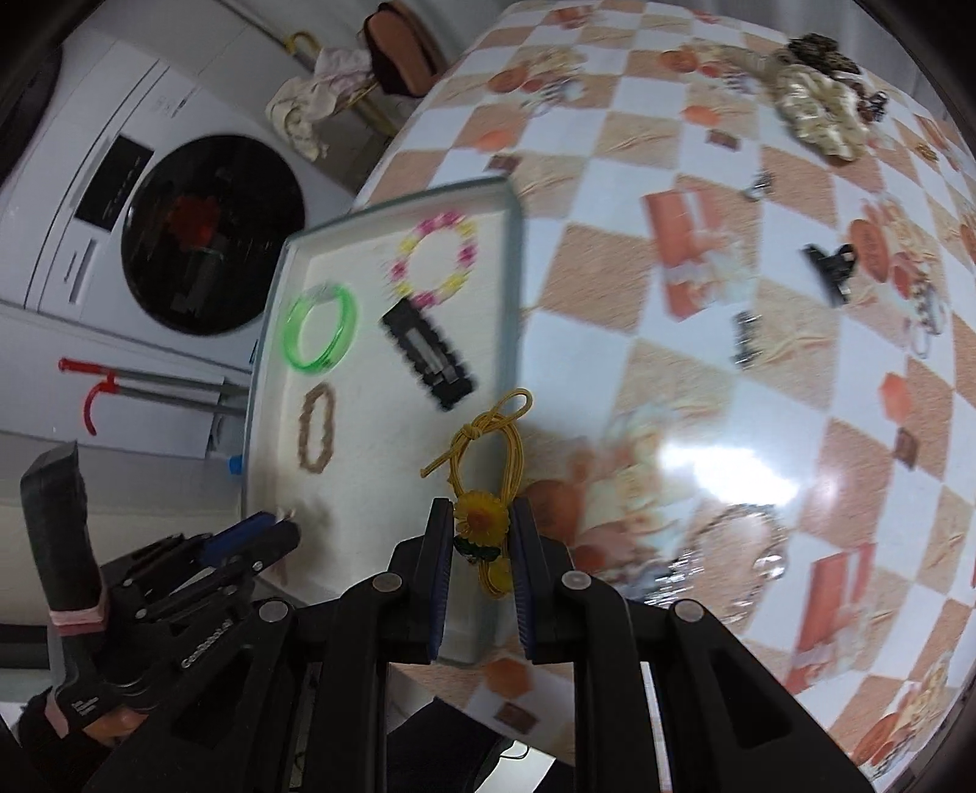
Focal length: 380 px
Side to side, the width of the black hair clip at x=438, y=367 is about 25 mm.
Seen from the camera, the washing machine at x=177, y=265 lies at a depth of 570 mm.
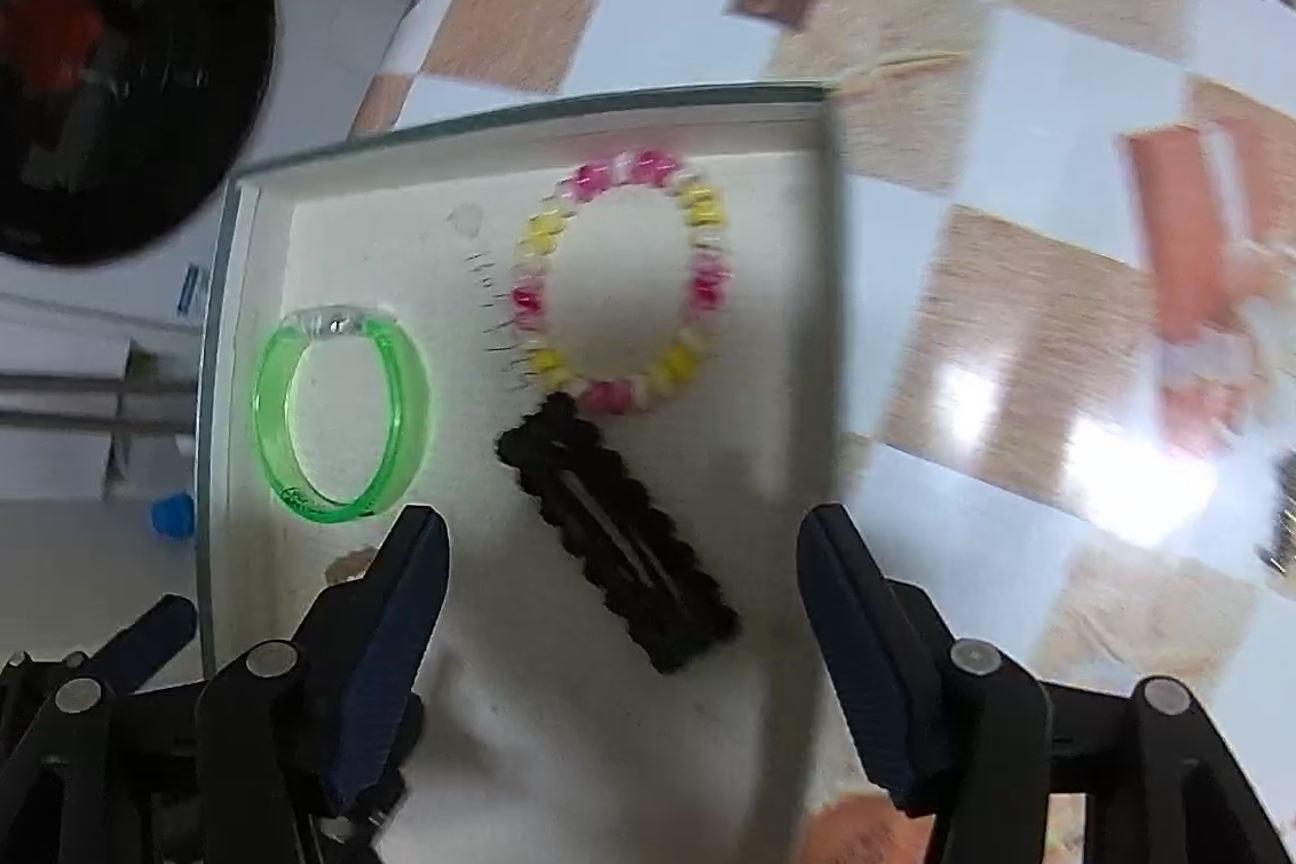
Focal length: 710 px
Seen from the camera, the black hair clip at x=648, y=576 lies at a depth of 179 mm.
